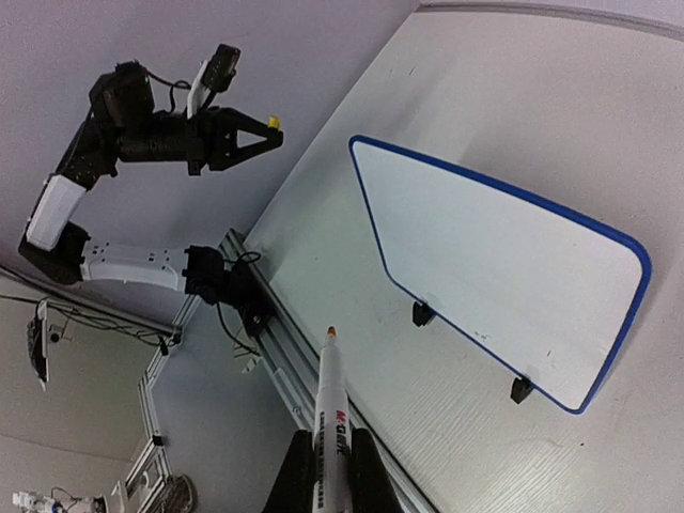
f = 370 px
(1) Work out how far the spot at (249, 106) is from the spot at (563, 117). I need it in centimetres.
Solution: 59.8
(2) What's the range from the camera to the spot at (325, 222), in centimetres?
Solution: 66.7
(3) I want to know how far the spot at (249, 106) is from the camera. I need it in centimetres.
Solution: 72.3
